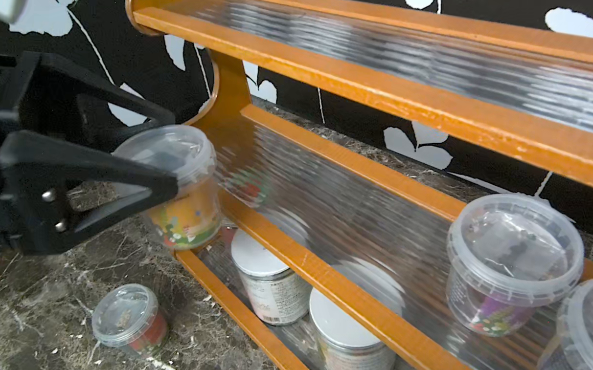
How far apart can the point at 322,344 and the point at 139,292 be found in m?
0.234

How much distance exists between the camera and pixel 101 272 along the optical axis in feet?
1.654

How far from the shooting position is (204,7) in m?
0.336

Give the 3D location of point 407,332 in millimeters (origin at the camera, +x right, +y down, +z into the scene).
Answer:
(76, 94, 212)

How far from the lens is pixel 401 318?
8.73 inches

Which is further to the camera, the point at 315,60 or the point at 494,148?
the point at 315,60

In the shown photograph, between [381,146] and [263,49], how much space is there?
463mm

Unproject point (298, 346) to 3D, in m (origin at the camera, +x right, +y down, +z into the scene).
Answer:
(0.003, 0.180, 0.372)

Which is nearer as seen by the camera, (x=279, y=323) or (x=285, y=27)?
(x=285, y=27)

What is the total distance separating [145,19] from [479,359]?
0.379 meters

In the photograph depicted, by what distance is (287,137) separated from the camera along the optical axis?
0.406 m

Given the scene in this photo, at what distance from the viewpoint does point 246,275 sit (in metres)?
0.330

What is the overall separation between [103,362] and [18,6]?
15.27 inches

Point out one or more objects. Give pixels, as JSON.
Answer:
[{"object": "clear cup", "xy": [181, 202]}]

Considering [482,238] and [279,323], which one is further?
[279,323]

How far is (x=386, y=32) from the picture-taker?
9.27 inches

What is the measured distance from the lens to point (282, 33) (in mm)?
261

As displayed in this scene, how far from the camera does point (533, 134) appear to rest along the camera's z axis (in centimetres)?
13.0
